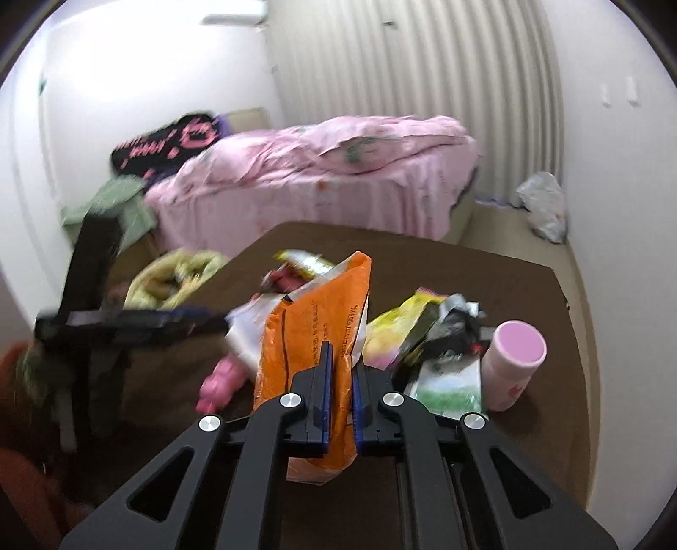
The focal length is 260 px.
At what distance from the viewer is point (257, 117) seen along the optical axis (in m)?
2.192

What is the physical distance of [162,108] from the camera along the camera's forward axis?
1450 millimetres

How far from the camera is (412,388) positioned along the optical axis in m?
0.185

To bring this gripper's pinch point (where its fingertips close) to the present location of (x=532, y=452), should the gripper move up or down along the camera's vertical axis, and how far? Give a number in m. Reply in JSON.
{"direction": "down", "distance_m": 0.102}

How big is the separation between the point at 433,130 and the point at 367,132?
0.388m

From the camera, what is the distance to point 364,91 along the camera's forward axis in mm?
1913

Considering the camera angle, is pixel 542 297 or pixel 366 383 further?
pixel 542 297

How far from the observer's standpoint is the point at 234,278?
1.255 feet

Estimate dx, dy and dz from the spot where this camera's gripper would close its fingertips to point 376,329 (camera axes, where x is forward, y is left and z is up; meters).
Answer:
(0.101, -0.032, -0.004)

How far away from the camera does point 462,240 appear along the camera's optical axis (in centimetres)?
138.5

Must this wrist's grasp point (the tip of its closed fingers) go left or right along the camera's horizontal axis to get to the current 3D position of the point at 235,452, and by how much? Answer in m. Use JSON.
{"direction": "left", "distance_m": 0.033}

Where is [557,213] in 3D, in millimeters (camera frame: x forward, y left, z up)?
(1169, -1367, 443)

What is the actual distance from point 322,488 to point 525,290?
0.352 metres

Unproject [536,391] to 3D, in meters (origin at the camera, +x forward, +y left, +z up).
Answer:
(0.184, -0.191, -0.104)

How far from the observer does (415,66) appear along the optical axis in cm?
153.2

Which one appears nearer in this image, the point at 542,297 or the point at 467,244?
the point at 542,297

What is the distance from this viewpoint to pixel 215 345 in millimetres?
272

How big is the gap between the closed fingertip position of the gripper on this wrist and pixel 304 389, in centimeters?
4.2

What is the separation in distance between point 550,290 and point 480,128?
6.417 ft

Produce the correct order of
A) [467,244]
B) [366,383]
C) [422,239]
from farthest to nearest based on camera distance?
1. [467,244]
2. [422,239]
3. [366,383]

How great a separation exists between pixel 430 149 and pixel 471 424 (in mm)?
801

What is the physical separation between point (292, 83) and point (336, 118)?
247.8 centimetres

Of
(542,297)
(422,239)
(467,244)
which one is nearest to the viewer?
(542,297)

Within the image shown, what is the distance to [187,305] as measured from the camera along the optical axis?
333 mm

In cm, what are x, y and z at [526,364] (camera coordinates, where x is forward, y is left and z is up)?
(14.7, -13.5, -5.7)

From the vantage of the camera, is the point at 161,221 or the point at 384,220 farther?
the point at 161,221

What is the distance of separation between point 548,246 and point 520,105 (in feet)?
3.661
